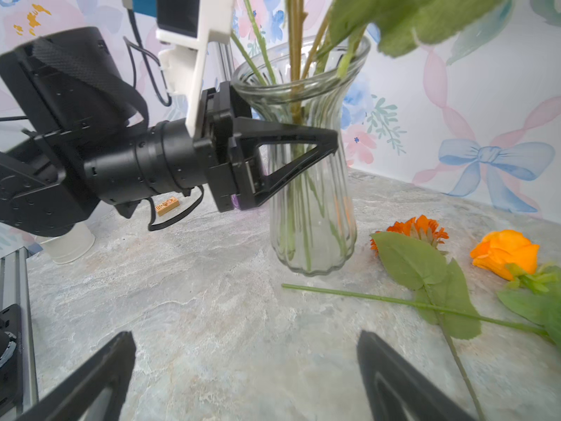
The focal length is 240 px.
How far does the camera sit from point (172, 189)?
0.648 ft

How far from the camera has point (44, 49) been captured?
0.421 ft

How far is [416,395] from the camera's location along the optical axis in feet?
0.23

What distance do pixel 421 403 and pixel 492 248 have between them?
1.299 feet

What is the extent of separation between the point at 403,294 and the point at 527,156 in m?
0.31

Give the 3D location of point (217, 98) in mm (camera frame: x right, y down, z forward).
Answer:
(-55, -90, 196)

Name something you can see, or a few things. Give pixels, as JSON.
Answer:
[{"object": "clear ribbed glass vase", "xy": [313, 219]}]

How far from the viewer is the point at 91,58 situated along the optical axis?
0.466 feet

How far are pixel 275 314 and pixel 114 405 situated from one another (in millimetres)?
305

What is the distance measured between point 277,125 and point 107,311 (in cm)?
41.9

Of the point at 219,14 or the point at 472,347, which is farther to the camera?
the point at 472,347

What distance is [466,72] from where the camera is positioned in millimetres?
447

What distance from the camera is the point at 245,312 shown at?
0.36 meters

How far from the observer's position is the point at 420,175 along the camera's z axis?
57.5 cm

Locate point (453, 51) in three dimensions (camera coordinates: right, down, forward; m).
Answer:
(0.288, -0.252, 0.444)

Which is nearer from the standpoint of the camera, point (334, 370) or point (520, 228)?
point (334, 370)

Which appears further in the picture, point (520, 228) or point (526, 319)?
point (520, 228)

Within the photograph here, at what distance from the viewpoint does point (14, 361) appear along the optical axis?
1.005 feet
